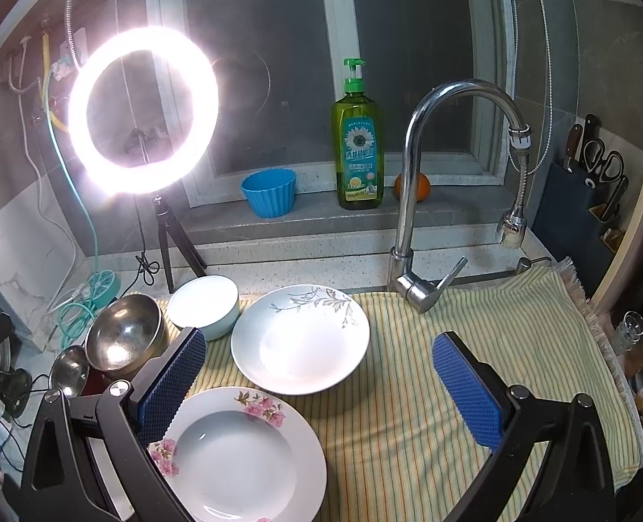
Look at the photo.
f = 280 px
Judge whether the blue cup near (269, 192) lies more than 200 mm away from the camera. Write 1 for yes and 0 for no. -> 1
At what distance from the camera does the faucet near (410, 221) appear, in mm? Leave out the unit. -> 352
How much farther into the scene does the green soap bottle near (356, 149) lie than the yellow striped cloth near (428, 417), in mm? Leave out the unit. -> 184
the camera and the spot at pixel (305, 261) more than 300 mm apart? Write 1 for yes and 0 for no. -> 1
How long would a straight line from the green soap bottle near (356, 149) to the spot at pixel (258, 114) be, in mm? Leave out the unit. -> 238
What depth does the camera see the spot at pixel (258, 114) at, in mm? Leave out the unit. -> 517
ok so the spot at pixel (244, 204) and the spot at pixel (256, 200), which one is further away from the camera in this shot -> spot at pixel (244, 204)
